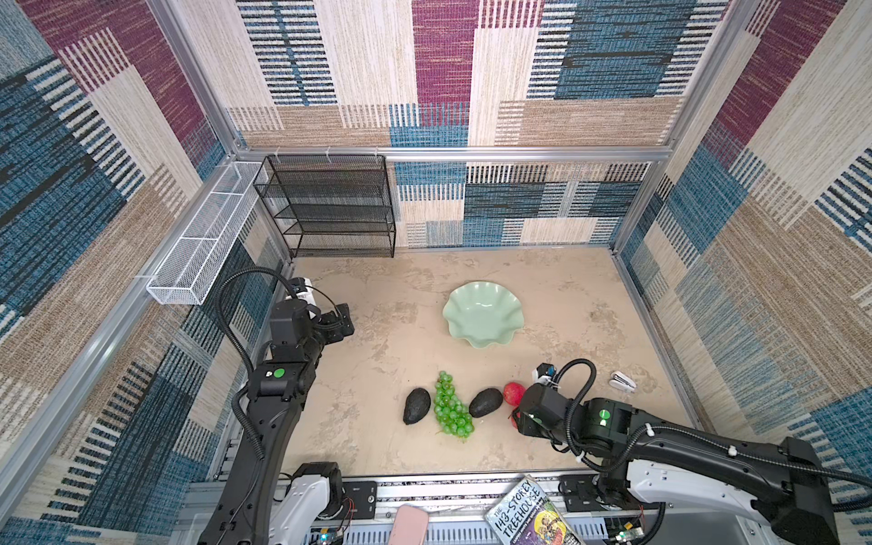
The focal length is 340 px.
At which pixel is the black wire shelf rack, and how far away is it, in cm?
(324, 205), 112.5 cm
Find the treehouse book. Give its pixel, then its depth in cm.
(526, 515), 70.9 cm
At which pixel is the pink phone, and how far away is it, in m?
(411, 525), 0.701 m
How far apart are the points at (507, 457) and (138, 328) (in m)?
0.812
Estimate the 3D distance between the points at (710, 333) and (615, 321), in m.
0.230
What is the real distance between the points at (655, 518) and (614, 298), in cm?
59.5
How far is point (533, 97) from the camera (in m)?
0.870
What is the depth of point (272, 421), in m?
0.473
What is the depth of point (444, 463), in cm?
80.3
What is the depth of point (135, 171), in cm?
65.2
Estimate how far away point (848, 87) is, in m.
0.550
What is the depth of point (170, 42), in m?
0.734
